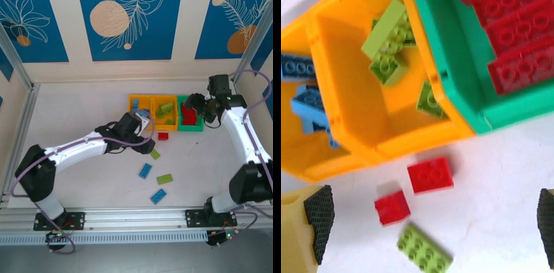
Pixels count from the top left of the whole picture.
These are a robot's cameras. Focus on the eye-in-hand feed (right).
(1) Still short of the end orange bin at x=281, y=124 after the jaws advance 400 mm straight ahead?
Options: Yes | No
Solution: No
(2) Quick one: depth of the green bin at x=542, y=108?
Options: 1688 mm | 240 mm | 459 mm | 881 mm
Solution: 240 mm
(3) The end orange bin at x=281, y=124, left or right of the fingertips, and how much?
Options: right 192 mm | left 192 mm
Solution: left 192 mm
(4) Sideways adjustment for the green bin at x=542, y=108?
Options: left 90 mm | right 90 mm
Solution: right 90 mm
